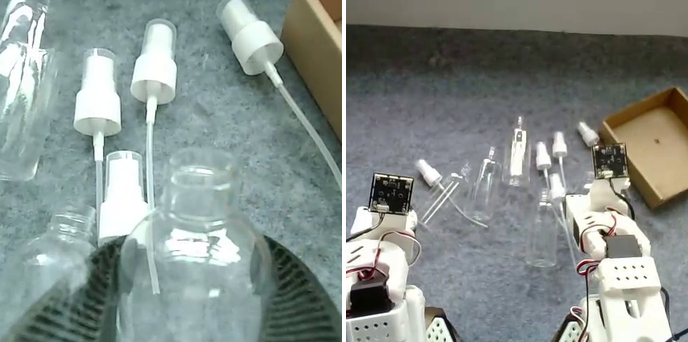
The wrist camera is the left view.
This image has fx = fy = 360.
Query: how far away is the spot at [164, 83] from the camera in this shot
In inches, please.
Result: about 7.1 inches
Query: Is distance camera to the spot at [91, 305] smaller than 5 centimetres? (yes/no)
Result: no
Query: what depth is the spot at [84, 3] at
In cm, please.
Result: about 22.2 centimetres
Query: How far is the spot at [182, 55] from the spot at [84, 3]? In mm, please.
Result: about 70 millimetres
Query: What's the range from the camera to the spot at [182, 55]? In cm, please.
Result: about 20.8 centimetres
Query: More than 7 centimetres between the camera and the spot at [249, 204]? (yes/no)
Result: yes
